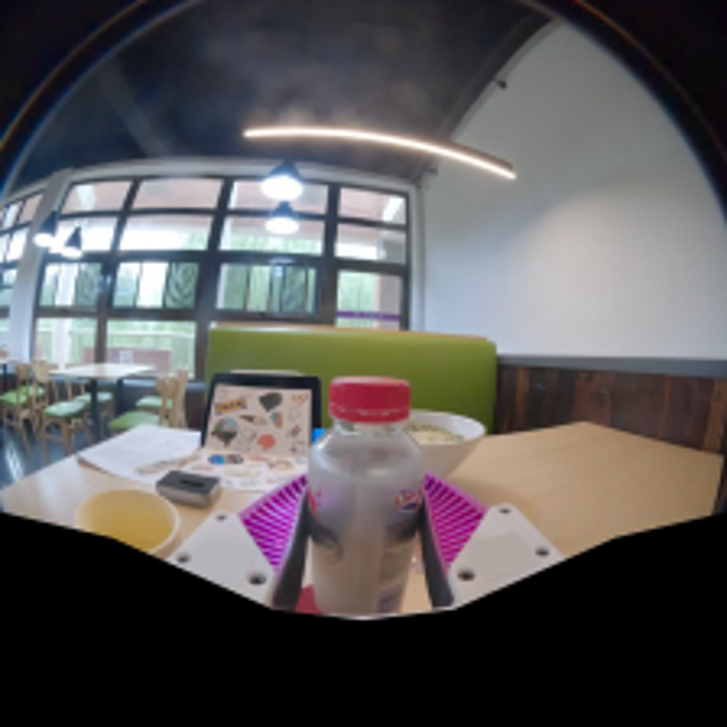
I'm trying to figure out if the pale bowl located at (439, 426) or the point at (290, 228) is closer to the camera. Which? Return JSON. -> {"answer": "pale bowl located at (439, 426)"}
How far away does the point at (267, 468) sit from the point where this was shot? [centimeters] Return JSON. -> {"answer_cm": 42.7}
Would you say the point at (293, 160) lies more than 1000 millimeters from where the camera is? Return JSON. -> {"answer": true}
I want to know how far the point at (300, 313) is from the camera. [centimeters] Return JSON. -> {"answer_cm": 295.6}
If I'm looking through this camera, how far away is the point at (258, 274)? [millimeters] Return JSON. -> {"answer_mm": 2808}
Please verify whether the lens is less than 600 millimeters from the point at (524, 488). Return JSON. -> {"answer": true}
